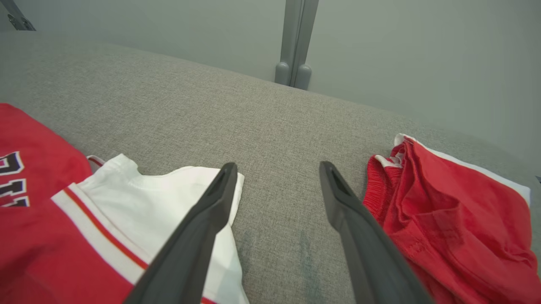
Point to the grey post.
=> 295,42
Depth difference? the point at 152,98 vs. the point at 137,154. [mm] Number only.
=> 49
